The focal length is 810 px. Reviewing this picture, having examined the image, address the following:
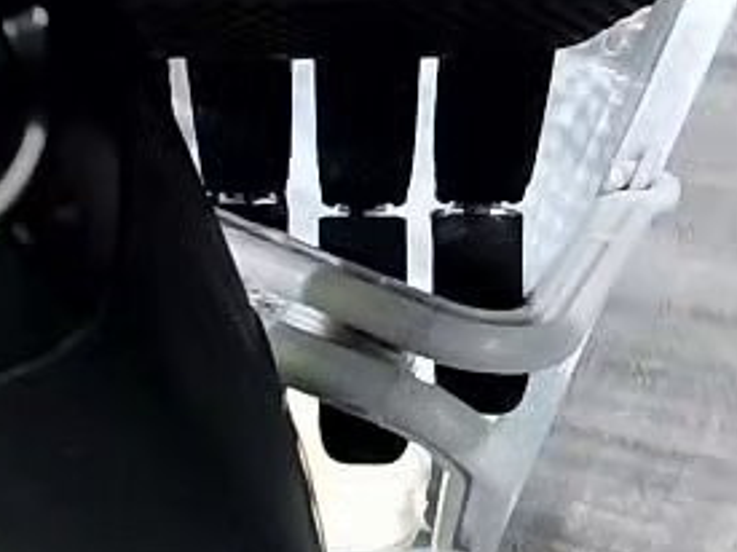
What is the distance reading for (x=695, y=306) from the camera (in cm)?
59.2

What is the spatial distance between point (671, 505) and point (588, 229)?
0.452 m

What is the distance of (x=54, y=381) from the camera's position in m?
0.059

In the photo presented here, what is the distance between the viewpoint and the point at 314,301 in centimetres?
11.5

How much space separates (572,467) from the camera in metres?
0.582

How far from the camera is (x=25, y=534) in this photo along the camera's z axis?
69 mm

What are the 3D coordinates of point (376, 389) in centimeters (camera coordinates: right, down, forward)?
(0.1, 1.6, 11.7)

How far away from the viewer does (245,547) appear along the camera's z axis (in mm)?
82

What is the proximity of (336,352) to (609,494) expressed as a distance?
1.677ft

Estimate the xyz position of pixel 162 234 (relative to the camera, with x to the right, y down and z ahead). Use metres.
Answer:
(-0.016, -0.003, 0.063)

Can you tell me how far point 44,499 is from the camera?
0.066 metres

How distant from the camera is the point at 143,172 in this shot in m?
0.061

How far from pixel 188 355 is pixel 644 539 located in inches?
22.19

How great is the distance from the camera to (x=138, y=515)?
0.071 m

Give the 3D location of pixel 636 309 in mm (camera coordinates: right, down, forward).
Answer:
(192, 24, 599)
